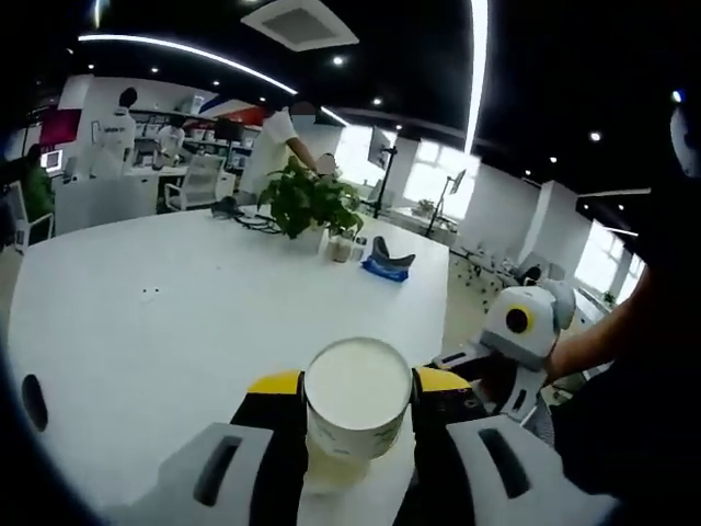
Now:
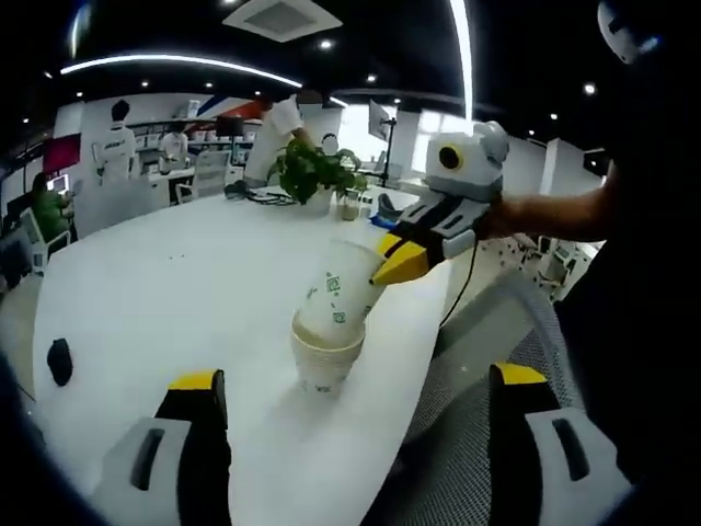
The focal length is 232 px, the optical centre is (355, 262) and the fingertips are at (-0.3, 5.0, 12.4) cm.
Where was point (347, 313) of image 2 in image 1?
[351, 453]
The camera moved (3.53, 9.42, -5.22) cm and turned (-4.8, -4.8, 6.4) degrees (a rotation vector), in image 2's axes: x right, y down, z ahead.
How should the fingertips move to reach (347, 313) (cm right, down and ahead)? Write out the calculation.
In image 1: (351, 453)
Lens distortion: too large to triangulate
Estimated depth ≈ 19.4 cm
Right of the camera = (x − centre x) × depth ÷ focal length = (347 − 355) × 19.4 ÷ 232 = -0.7 cm
Down from the camera = (y − centre y) × depth ÷ focal length = (313 − 262) × 19.4 ÷ 232 = 4.3 cm
Offset = (right, down, depth) − fingertips = (-0.7, 4.3, 19.4) − (-0.3, 5.0, 12.4) = (-0.4, -0.7, 7.0) cm
Between the fingers? no
